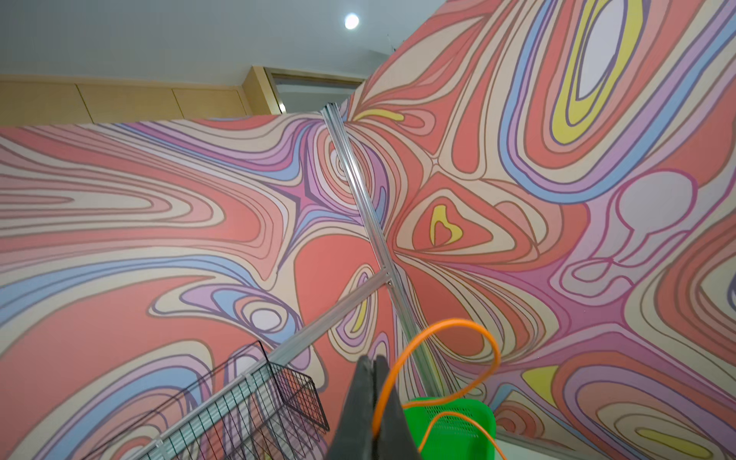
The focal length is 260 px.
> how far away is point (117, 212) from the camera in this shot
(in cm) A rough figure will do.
Approximately 43 centimeters.
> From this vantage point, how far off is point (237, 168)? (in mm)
Approximately 583 millimeters.
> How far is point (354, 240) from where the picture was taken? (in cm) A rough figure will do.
Approximately 76 centimeters.
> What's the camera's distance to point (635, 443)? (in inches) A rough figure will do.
Approximately 21 inches.
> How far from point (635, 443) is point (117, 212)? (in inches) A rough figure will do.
Approximately 42 inches.
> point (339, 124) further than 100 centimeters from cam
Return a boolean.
False
